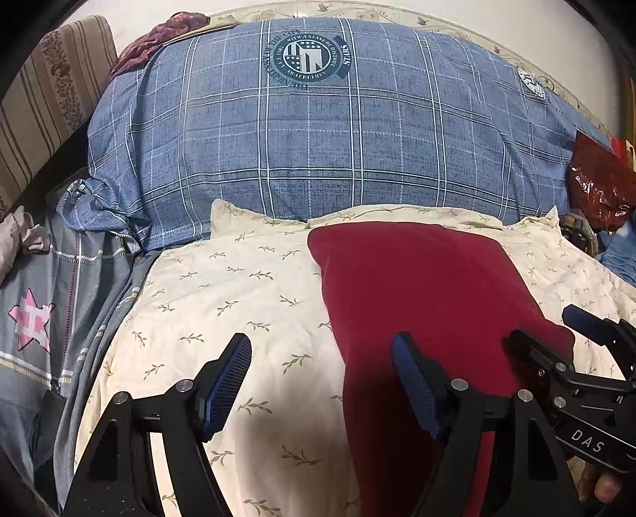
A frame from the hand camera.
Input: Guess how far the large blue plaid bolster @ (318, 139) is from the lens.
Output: 35.6 centimeters.
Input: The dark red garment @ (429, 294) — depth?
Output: 15.7 centimeters.
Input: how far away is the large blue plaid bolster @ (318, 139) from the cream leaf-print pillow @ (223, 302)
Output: 28.8 centimeters.
